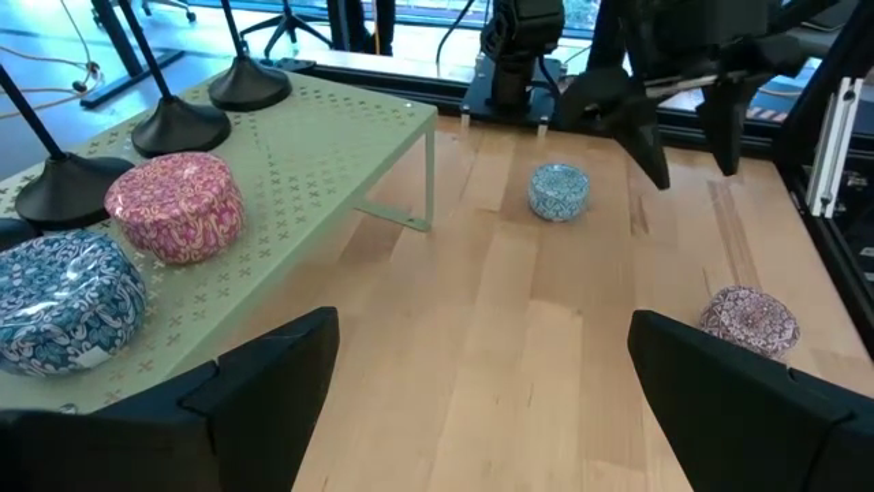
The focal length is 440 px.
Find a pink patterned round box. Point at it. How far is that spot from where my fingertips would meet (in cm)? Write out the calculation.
Where the fingertips would meet: at (482, 327), depth ~ 11.0 cm
Pink patterned round box: at (174, 200), depth ~ 22.1 cm
Ahead = object depth - fingertip depth = 22.1 - 11.0 = 11.1 cm
Right of the fingertips ~ -14.5 cm
Down from the fingertips ~ -4.4 cm
Total distance = sqrt(ahead**2 + right**2 + down**2) = sqrt(11.1**2 + (-14.5)**2 + (-4.4)**2) = 18.8 cm
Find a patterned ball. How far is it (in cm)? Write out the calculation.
Location: (71, 282)
Opposite edges: (73, 233), (73, 371)
Size in pixels = 371 - 233 = 138 px
True size ~ 6.3 cm
Depth = focal length * true size / size in pixels = 440 * 6.3 / 138 = 20.1 cm
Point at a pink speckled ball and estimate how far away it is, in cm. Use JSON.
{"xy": [747, 319], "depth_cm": 34.5}
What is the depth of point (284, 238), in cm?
26.1
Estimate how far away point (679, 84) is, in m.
0.359
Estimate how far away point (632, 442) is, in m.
0.316
